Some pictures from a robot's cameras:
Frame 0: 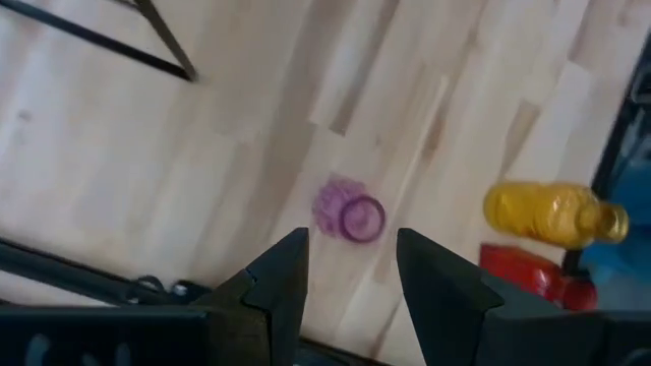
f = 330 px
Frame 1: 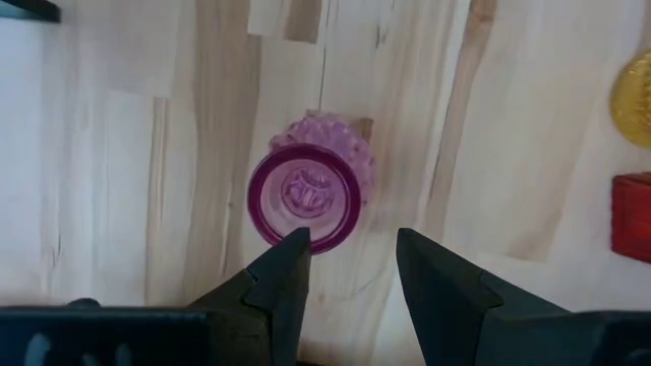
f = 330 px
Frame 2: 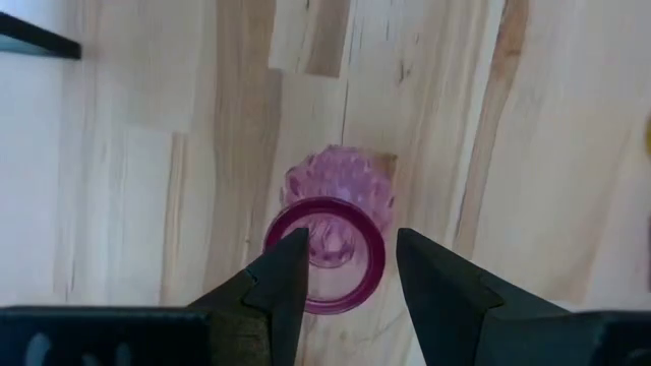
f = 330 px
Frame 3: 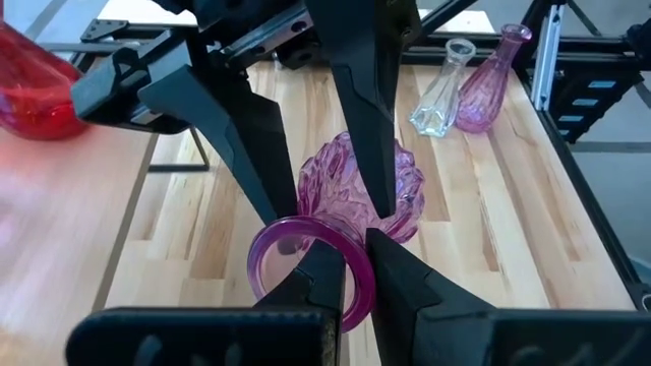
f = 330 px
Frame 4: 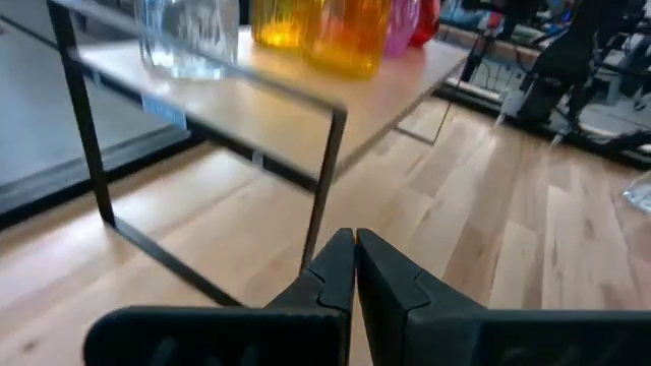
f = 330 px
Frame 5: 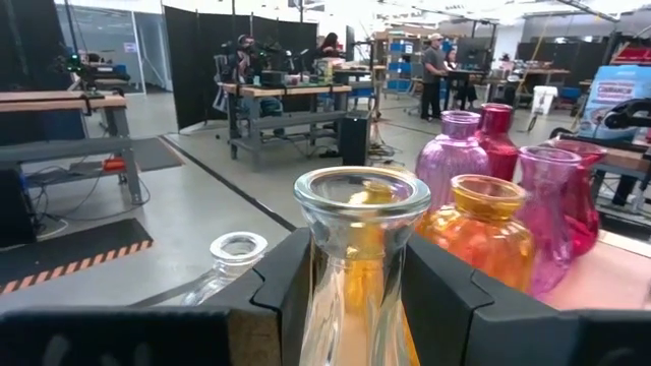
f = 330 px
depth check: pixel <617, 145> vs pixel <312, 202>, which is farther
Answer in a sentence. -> Pixel <617, 145>, it's more distant.
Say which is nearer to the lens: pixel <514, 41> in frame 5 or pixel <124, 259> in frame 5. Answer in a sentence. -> I'd say pixel <124, 259> in frame 5.
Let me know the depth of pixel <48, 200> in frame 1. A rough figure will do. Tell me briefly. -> Looks like 9 inches.
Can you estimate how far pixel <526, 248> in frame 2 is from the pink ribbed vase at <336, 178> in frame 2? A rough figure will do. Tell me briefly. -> Around 5 inches, point to point.
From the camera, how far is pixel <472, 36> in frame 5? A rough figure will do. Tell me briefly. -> Depth: 202 inches.
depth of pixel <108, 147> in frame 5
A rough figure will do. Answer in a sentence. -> I'd say 93 inches.
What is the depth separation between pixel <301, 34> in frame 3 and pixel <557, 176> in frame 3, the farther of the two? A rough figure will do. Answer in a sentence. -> The gap is 12 inches.
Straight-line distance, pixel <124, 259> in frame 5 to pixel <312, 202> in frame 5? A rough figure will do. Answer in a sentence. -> It comes to 88 inches.
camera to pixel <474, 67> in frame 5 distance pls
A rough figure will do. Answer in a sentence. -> Its depth is about 201 inches.
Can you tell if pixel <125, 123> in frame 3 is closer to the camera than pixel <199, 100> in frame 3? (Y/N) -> N
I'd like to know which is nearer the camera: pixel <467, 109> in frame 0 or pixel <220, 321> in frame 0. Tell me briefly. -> Pixel <220, 321> in frame 0, I think.
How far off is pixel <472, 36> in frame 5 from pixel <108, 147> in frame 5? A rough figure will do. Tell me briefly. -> About 204 inches apart.
